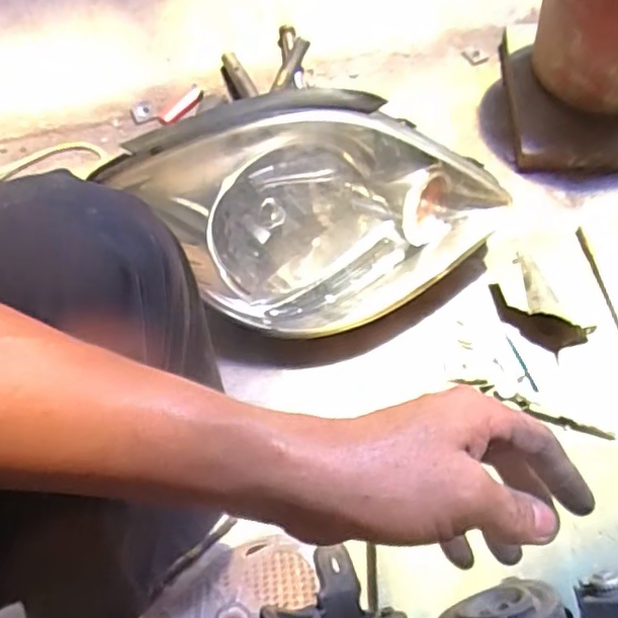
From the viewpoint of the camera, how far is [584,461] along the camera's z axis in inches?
25.75

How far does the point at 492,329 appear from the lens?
0.765m

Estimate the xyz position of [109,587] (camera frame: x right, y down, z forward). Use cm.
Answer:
(-11.8, 16.5, 39.2)

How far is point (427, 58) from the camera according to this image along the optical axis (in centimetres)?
100.3

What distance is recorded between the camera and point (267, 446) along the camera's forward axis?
250 mm

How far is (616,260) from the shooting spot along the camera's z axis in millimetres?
790

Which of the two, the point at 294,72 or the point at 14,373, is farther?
the point at 294,72

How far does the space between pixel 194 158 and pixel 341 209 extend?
179 millimetres

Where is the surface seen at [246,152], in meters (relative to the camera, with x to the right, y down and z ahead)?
(-0.064, -0.163, 0.646)

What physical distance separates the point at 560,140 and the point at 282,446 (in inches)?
31.23

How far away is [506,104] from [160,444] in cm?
84.9

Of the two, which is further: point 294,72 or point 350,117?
point 294,72

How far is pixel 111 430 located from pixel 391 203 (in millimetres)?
520

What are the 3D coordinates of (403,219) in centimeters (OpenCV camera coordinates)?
(10.8, -10.2, 70.9)

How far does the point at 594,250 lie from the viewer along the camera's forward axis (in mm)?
794

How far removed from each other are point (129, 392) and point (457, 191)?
0.544m

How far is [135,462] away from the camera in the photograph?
25.0cm

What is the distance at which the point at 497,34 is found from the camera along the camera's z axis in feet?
3.384

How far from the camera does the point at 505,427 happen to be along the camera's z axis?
287 mm

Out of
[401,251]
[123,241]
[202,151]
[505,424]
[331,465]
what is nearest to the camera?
[331,465]

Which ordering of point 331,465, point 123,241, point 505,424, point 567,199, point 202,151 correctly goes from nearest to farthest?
point 331,465
point 505,424
point 123,241
point 202,151
point 567,199

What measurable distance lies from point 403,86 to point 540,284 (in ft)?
1.407

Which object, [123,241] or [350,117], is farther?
[350,117]
